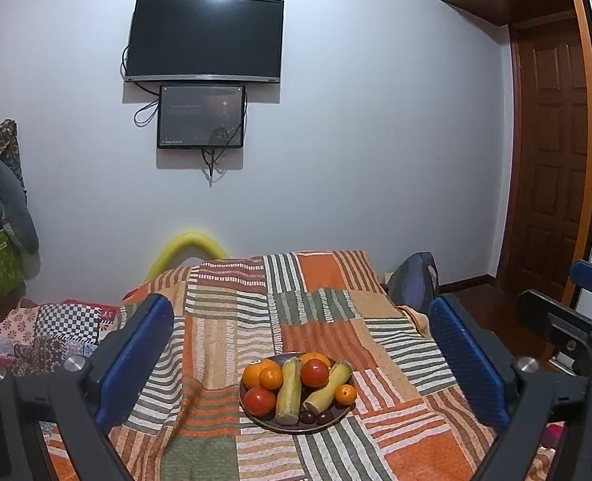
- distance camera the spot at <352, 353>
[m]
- It's about 0.614 metres away.
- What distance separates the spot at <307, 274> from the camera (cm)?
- 88.9 centimetres or so.
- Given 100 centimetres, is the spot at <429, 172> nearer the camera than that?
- No
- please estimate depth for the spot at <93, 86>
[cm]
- Its depth is about 116.4 centimetres.
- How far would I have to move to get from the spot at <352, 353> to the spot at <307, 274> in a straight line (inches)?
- Straight line: 12.5 inches.
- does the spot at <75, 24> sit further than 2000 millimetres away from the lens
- No
